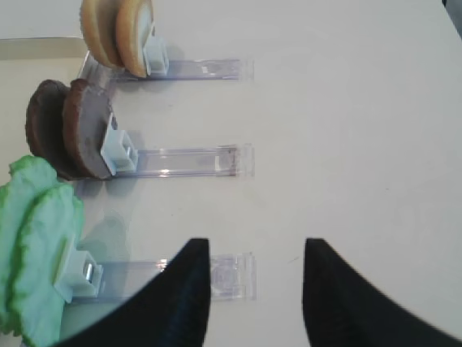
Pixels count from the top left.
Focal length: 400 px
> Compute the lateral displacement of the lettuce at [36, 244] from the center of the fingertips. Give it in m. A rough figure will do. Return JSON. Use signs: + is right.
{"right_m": -0.14}
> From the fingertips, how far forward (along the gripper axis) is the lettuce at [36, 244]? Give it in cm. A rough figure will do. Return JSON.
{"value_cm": 12}
